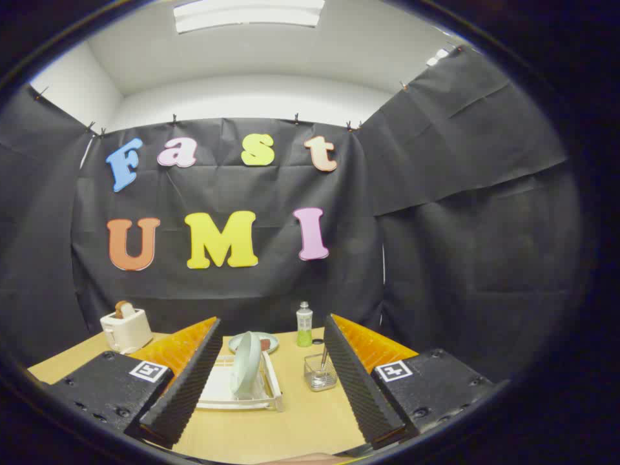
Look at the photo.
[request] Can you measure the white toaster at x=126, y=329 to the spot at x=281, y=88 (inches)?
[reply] 70.8 in
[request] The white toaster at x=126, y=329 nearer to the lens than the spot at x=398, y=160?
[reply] Yes
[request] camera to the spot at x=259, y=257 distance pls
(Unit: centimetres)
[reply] 94.3 cm
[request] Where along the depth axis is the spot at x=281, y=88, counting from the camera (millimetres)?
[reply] 1143 mm
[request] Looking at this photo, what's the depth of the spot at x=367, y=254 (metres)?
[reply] 1.099 m
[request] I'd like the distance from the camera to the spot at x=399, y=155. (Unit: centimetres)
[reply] 91.1 cm
